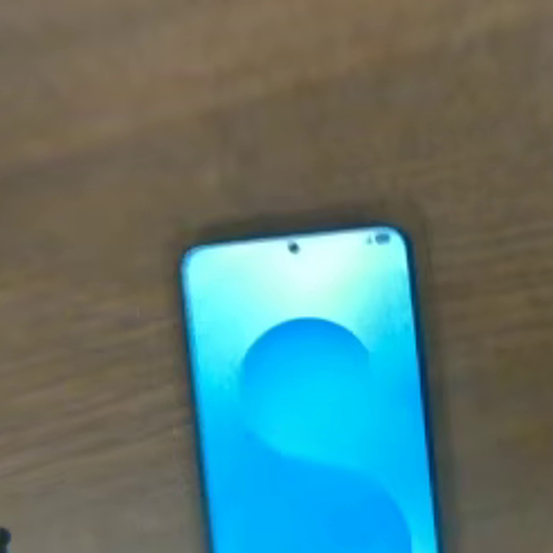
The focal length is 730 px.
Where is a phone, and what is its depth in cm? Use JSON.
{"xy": [300, 306], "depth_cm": 23.4}
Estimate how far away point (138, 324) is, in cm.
24.2
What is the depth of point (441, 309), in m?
0.24
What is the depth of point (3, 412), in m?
0.24
